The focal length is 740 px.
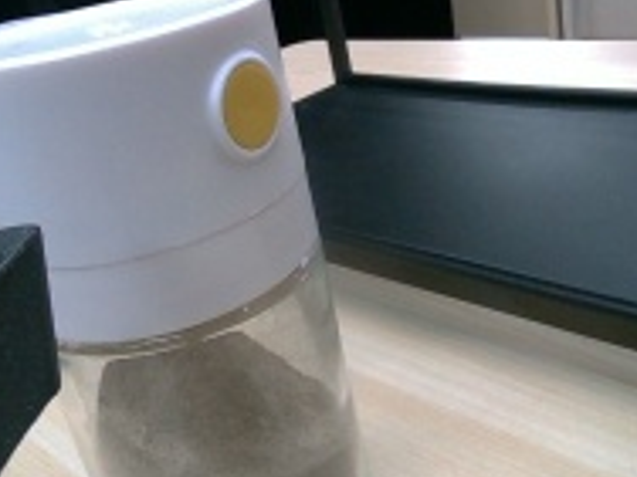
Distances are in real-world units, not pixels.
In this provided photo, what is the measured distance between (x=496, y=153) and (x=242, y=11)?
26.1cm

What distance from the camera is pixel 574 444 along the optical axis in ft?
0.619

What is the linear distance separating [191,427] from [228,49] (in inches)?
2.50

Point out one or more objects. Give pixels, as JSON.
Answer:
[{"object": "shaker", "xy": [167, 238]}]

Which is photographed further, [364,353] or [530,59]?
[530,59]

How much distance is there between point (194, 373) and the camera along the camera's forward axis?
12.0 centimetres

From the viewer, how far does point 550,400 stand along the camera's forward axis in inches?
8.06

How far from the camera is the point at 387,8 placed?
148.7 cm

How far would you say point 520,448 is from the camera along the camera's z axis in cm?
19.2

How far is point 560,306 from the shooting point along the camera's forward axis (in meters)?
0.229

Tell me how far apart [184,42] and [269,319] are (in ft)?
0.152

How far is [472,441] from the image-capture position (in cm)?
19.7

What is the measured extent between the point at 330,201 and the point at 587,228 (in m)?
0.115

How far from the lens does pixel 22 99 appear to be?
3.85 inches

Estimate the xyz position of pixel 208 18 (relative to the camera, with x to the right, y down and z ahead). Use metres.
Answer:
(-0.015, -0.030, 0.098)

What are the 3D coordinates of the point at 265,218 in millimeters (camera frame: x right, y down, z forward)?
(-8, -3, 112)

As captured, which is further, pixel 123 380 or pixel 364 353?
pixel 364 353

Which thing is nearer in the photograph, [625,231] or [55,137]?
[55,137]
